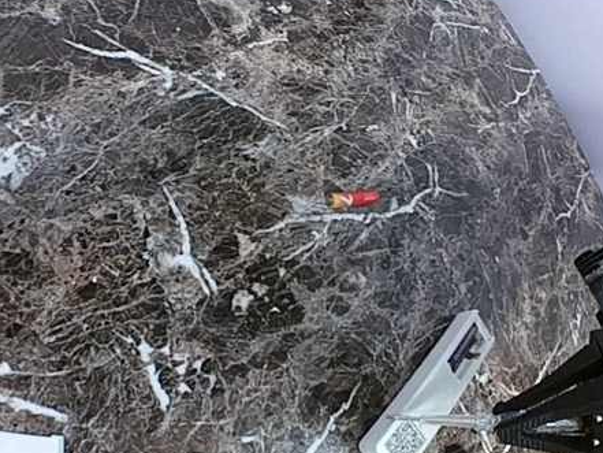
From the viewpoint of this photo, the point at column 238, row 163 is 31 centimetres away.
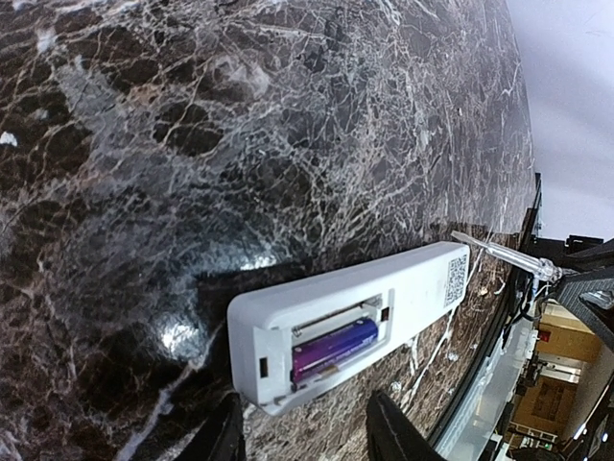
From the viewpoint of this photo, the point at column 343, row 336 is 11 centimetres away.
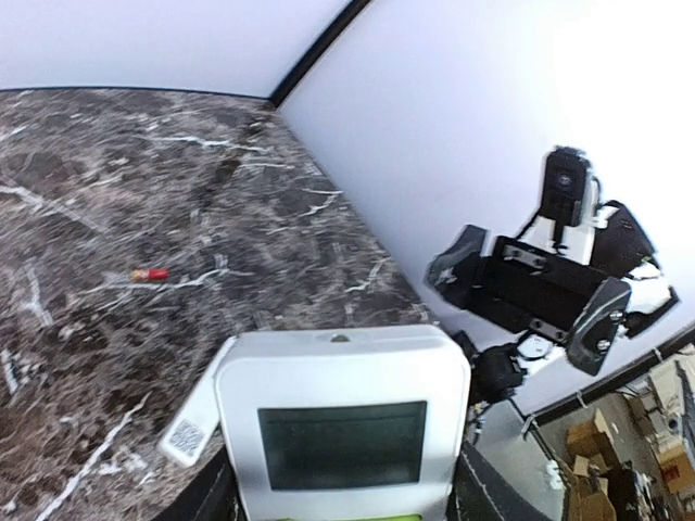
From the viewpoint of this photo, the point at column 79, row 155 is 39 centimetres away.
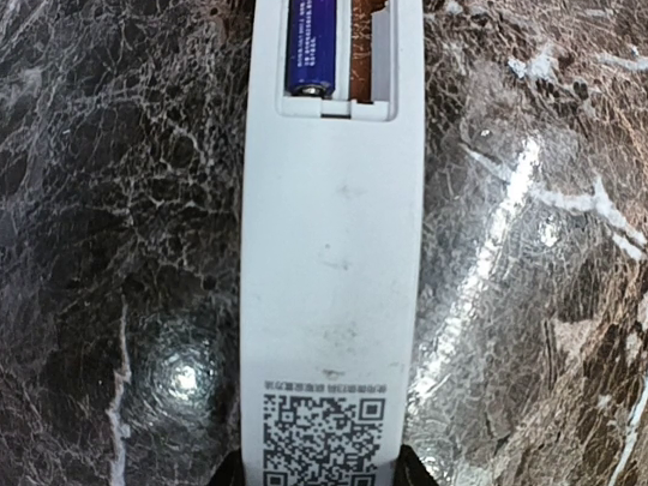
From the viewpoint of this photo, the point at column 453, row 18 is 10 centimetres away.
